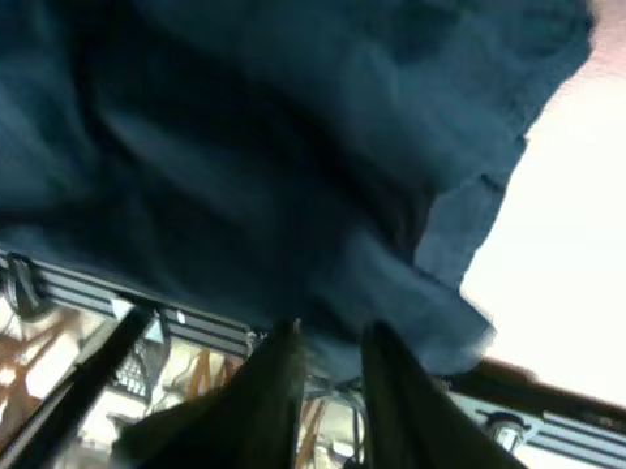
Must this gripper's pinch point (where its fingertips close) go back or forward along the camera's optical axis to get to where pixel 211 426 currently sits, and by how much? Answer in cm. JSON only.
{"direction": "back", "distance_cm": 4.0}

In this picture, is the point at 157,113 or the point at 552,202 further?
the point at 552,202

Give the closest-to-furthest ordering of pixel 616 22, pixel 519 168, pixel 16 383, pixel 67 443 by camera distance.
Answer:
pixel 616 22 → pixel 519 168 → pixel 67 443 → pixel 16 383

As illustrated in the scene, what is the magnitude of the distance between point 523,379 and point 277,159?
0.28 metres

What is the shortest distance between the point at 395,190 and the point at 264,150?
66mm

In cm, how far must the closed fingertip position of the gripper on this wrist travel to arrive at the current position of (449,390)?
27.4

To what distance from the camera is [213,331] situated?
378 mm

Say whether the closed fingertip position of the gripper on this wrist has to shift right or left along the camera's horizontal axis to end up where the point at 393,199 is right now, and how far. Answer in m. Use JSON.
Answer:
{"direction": "right", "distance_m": 0.035}

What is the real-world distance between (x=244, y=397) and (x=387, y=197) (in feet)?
0.51

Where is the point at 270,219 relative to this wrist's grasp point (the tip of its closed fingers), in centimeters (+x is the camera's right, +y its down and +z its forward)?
(-2.4, -4.2, 11.4)

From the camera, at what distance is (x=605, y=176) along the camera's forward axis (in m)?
0.22

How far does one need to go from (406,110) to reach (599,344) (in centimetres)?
23.4

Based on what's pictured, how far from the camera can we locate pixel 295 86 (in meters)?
0.20

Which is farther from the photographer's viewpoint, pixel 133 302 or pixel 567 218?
pixel 133 302

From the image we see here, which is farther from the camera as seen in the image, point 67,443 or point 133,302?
point 133,302

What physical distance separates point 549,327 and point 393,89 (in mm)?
217

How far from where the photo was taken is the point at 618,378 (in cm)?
30.4

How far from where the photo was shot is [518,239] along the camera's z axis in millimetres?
255

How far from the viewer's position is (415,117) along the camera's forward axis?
0.610ft

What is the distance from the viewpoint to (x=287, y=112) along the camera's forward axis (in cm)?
20.2

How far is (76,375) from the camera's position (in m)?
0.34

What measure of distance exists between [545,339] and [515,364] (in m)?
0.04

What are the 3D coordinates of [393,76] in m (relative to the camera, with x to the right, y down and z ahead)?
(0.034, -0.067, 0.177)

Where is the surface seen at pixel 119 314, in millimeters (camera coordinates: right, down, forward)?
(-175, 72, 390)

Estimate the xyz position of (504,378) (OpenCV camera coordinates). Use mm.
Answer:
(156, 118, 338)

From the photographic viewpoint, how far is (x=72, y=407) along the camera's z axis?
318mm

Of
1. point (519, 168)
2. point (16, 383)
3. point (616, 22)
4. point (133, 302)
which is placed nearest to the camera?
point (616, 22)
